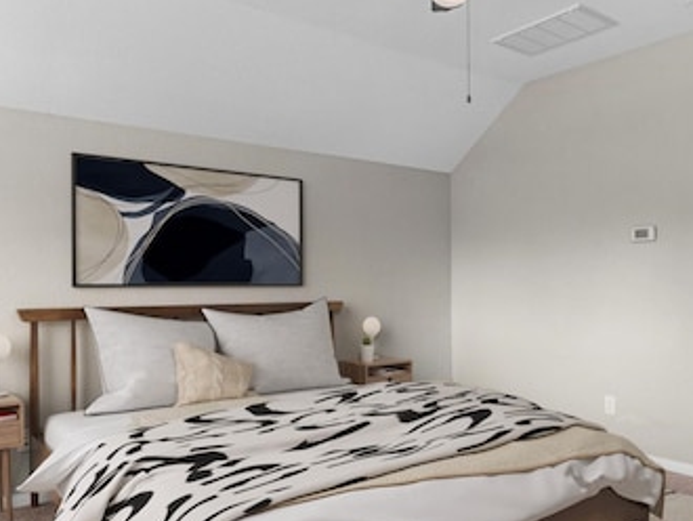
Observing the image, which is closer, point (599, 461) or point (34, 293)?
point (599, 461)

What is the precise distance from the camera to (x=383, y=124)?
16.1 ft

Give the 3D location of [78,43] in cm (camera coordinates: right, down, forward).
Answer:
(-134, -110, 362)

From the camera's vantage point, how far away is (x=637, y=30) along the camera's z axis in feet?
12.6

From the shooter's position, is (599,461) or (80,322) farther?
(80,322)

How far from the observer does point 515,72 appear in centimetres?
467

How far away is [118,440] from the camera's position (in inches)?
108

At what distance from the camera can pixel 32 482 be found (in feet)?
9.80

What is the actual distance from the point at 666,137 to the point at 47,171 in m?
3.63

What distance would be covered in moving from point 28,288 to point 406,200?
9.04 ft

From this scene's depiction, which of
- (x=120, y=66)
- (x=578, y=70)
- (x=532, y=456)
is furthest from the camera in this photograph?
(x=578, y=70)

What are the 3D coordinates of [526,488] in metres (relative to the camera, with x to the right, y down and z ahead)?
(0.62, 0.78, 2.20)

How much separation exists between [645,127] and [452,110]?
1.45 meters

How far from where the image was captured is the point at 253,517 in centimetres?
179

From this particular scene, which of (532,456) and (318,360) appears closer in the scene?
(532,456)

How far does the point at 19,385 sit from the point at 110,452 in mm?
1472

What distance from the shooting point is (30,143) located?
3.88 meters

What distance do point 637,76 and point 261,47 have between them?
2353mm

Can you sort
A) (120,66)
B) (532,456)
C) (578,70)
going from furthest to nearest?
(578,70) > (120,66) > (532,456)

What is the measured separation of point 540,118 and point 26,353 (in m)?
3.65

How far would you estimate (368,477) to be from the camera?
204 cm

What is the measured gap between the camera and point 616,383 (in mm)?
4255

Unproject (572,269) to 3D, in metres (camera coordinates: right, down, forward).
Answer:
(1.60, 0.07, 4.55)
